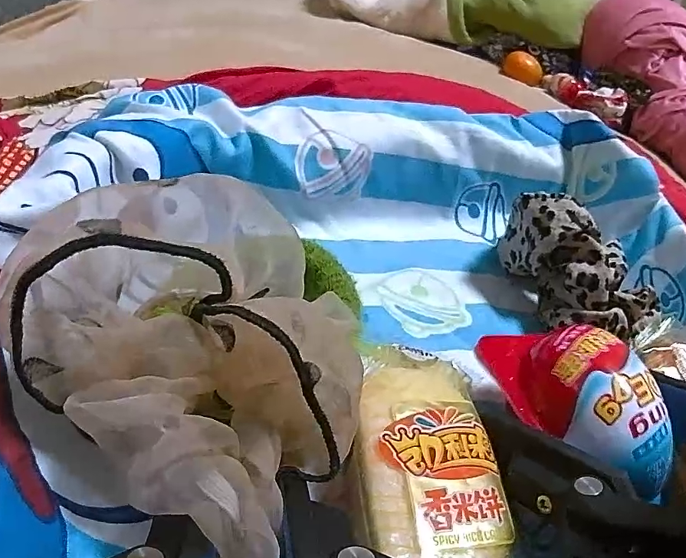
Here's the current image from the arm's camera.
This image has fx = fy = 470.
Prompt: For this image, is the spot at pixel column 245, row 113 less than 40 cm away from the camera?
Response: Yes

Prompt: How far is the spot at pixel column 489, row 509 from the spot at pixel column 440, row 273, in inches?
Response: About 4.7 in

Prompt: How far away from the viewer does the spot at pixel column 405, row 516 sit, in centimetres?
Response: About 9.6 cm

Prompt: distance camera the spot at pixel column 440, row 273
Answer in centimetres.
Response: About 20.7 cm

